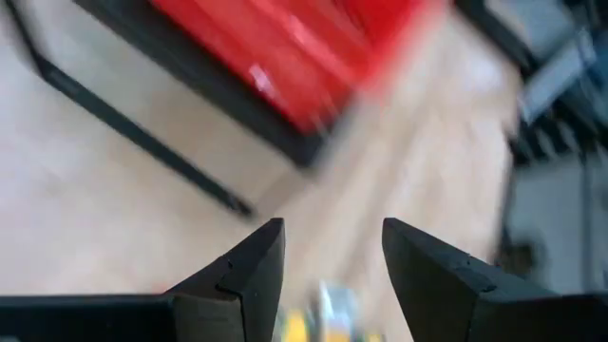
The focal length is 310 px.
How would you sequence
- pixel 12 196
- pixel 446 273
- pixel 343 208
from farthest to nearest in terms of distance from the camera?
pixel 343 208 > pixel 12 196 > pixel 446 273

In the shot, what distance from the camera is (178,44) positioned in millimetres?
156

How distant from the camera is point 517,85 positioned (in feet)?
1.983

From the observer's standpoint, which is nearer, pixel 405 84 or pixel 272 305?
pixel 272 305

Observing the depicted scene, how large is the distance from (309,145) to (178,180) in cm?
15.0

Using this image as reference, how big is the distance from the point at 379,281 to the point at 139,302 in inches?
12.56

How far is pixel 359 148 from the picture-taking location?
374 millimetres

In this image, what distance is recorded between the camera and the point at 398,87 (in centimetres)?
44.1

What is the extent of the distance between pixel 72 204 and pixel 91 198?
0.013m

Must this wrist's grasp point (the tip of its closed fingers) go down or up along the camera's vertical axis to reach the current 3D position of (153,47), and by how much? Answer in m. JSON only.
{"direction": "up", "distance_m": 0.082}

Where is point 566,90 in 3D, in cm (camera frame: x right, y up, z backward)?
(52.7, 17.0, -61.7)

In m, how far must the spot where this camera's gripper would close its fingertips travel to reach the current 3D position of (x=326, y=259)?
0.206

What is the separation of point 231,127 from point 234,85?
0.148 meters

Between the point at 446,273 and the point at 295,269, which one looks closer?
the point at 446,273

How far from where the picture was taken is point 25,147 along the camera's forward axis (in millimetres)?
227

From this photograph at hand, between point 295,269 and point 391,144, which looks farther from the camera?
point 391,144

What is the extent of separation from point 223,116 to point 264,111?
0.510 feet

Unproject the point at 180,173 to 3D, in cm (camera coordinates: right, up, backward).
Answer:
(-11.1, 0.1, -26.9)

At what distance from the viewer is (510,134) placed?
1.749 feet

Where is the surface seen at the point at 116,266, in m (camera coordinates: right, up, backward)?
(-0.141, -0.068, -0.226)

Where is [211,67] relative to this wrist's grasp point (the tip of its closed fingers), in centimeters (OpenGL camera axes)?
(-6.0, 7.4, -5.0)

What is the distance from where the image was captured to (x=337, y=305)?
0.902ft

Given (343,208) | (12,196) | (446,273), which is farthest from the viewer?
(343,208)

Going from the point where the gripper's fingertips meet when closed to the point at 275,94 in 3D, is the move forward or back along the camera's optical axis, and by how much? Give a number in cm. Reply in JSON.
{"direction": "forward", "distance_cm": 5.8}

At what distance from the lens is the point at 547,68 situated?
56.6 cm

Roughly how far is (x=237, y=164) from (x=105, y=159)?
0.107 metres

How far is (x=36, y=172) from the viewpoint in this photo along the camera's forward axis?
0.736 feet
